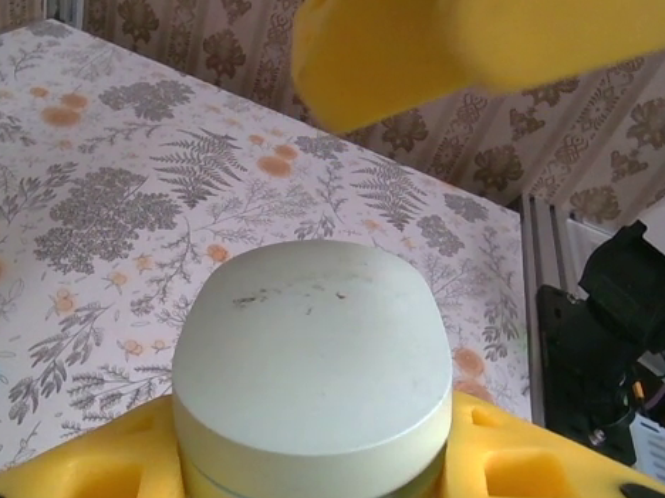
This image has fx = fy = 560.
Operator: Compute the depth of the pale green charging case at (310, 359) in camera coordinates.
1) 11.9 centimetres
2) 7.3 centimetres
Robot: 2) 7.3 centimetres
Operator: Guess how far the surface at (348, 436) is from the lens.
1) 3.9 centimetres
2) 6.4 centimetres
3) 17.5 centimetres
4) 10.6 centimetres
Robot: 2) 6.4 centimetres
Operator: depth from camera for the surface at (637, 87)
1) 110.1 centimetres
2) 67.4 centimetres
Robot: 2) 67.4 centimetres
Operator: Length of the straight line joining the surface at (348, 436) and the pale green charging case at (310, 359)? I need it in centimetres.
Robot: 1.2 centimetres
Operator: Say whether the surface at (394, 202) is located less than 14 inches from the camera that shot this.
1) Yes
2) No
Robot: 2) No
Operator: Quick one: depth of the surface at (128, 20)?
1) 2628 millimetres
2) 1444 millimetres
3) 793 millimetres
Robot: 3) 793 millimetres
